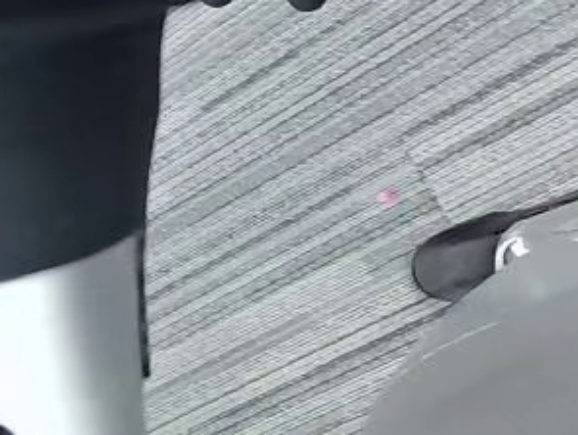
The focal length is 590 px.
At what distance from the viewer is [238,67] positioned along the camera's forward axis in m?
0.637

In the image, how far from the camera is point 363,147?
2.040 feet

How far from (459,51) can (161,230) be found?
369 millimetres

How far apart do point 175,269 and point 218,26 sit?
278 mm

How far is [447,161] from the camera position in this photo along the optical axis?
0.610m

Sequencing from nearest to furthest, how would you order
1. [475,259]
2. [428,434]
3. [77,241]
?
[77,241] < [428,434] < [475,259]

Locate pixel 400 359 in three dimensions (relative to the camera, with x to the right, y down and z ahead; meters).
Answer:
(0.108, 0.140, 0.636)

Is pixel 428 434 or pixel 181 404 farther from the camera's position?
pixel 181 404

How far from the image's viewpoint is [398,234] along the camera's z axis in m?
0.625

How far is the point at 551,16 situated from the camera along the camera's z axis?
581 mm

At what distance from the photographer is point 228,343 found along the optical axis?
66.8cm

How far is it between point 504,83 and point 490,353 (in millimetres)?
460

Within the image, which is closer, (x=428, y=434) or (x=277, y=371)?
(x=428, y=434)

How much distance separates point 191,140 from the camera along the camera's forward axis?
653mm

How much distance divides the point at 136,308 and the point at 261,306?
58.9 centimetres

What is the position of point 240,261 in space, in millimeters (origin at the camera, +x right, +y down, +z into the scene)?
(-56, 48, 656)

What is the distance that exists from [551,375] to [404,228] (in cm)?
45.1

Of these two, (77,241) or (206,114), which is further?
(206,114)

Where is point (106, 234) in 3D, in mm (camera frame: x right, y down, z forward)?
(-20, 2, 63)

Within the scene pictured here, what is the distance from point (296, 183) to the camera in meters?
0.636

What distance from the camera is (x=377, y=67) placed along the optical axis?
2.003ft

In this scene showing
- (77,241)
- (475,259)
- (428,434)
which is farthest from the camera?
(475,259)

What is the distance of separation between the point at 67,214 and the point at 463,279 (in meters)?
0.568
